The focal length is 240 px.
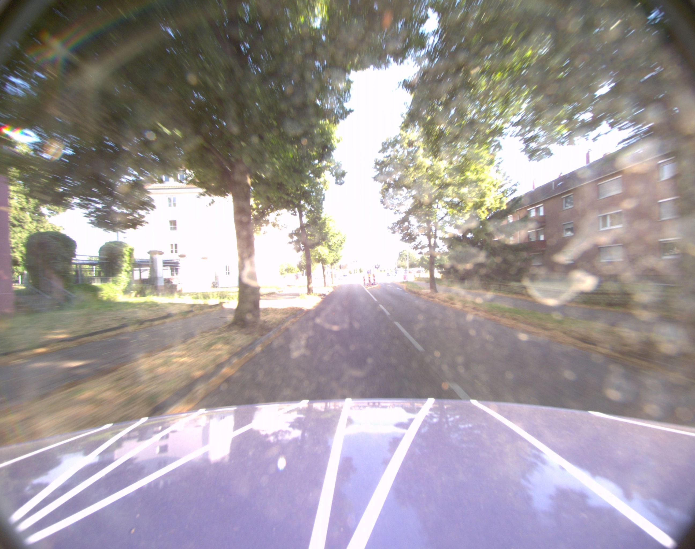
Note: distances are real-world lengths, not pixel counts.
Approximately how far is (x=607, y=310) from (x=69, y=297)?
80.2 ft

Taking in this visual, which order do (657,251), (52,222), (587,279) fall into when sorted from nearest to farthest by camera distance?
(657,251), (587,279), (52,222)

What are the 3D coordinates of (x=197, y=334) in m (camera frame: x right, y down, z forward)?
(-4.30, 1.62, 6.94)

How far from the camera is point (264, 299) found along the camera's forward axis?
54.3 feet

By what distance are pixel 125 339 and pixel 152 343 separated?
120 cm

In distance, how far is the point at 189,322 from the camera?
882 centimetres

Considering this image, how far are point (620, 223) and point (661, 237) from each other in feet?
22.6

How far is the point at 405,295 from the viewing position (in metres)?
19.1

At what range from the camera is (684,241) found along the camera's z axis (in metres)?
3.83

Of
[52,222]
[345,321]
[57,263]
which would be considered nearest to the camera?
[345,321]

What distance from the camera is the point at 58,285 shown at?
1276 centimetres

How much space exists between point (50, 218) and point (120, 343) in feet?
110

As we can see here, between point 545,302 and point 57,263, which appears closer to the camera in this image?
point 545,302

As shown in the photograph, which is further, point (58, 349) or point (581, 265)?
point (581, 265)

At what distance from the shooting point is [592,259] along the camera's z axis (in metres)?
22.2

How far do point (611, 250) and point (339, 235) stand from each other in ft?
79.6

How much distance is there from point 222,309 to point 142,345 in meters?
5.85

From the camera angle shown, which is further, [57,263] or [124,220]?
[57,263]

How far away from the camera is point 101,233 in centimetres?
842

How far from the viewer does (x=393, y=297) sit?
1677cm

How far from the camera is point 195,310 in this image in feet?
35.0

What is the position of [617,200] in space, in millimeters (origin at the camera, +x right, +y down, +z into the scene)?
(21979, -6254, 19979)

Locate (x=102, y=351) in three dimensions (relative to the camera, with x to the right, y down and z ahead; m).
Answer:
(-5.48, 1.66, 5.43)
